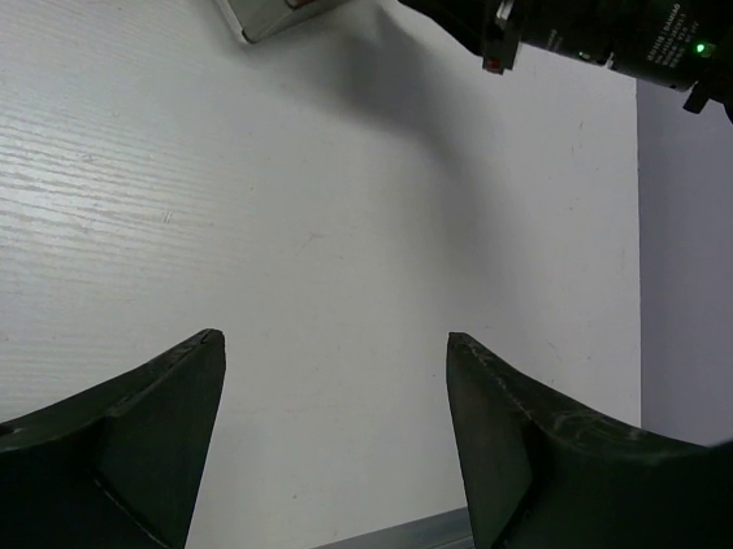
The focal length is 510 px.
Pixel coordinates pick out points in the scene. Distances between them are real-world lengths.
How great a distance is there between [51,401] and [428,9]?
1.145ft

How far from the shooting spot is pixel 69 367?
24.5 cm

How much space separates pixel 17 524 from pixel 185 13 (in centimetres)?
30.7

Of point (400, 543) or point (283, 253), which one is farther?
point (400, 543)

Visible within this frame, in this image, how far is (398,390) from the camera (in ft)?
1.28

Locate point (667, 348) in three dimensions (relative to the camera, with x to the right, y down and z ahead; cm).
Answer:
(42.1, 10.4, 71.9)

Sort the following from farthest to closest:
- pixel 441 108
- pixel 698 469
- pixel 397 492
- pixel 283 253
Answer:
pixel 441 108 → pixel 397 492 → pixel 283 253 → pixel 698 469

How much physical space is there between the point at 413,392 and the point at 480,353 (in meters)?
0.29

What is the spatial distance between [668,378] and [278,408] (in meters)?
0.62

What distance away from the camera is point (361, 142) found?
1.252ft

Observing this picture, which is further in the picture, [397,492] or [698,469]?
[397,492]

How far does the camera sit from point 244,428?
11.99 inches

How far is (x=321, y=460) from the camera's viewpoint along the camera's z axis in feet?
1.11

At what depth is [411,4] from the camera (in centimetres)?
37.8

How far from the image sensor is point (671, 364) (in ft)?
2.34

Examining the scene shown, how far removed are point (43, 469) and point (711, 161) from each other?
0.85 meters

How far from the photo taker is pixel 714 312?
68.5 cm

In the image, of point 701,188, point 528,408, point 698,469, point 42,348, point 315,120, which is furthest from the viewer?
point 701,188

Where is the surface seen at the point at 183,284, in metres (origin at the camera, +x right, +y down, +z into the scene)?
(-0.103, 0.006, 0.286)

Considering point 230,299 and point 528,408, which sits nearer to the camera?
point 528,408

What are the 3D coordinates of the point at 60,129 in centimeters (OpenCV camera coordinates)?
(-15.3, -7.3, 24.9)

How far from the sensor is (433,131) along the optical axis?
436 mm

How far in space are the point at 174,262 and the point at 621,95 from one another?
2.157ft
